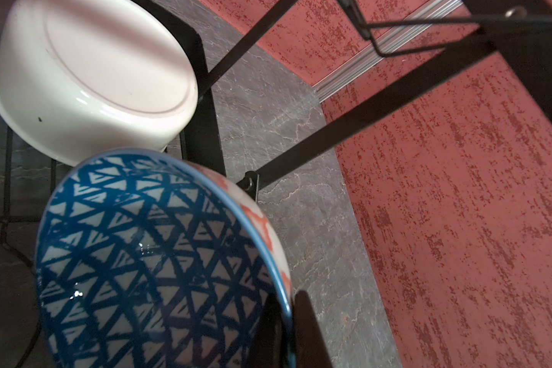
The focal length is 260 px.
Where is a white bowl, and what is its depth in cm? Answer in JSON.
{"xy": [91, 76], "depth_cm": 13.5}
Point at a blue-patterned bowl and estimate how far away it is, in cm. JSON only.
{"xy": [161, 269], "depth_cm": 14.1}
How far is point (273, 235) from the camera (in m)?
0.088
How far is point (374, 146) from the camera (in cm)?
59.1
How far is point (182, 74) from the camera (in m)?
0.187
